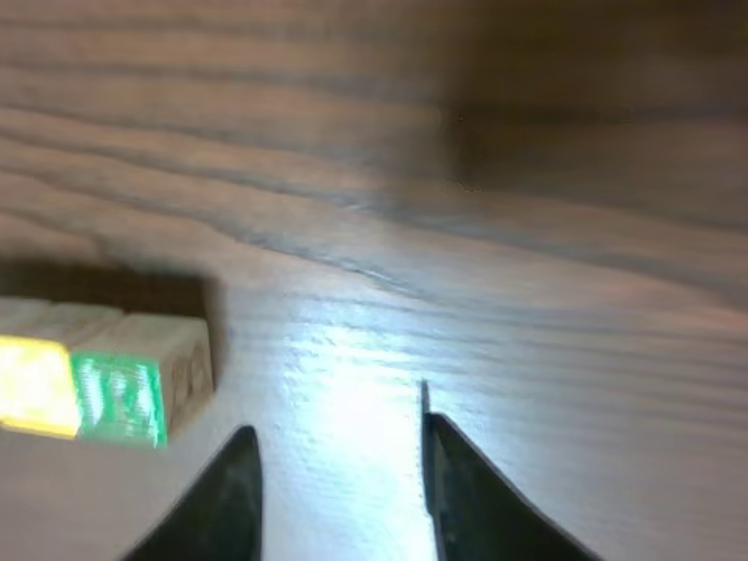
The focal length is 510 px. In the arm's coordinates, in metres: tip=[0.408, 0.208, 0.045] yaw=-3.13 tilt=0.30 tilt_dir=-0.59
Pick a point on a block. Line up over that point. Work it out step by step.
Block: pixel (141, 365)
Going straight down, the gripper lands at: (380, 343)
Error right in the image ≈ -0.062 m
Error up in the image ≈ -0.001 m
Image right, in the arm's axes = (cos(yaw), sin(yaw)) = (cos(-3.13), sin(-3.13)) = (-1.000, -0.012)
Image up, in the arm's axes = (-sin(yaw), cos(yaw)) = (0.012, -1.000)
Move = error right × image right + error up × image up = -0.062 × (-1.000, -0.012) + (-0.001) × (0.012, -1.000) = (0.062, 0.002) m
New position = tip + move = (0.408, 0.208) + (0.062, 0.002) = (0.470, 0.210) m
Length of the move = √(0.062² + 0.002²) = 0.062 m
Lined up before the move (within 0.02 m)? 0.062 ≥ 0.02, so no
